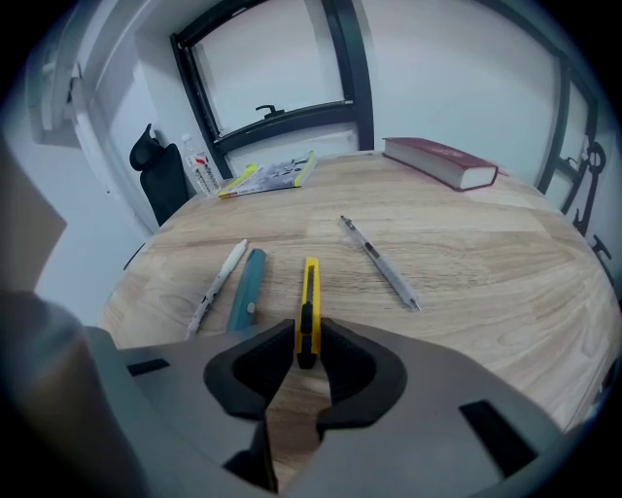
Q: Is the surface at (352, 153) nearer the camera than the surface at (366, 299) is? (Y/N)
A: N
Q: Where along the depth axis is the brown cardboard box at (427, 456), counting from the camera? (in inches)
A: not in view
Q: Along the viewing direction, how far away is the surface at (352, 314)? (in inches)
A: around 4.3 inches
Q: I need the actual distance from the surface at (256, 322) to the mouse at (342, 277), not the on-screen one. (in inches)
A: not visible
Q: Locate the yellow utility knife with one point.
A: (307, 292)
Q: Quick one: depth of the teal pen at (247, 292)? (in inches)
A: around 4.8 inches
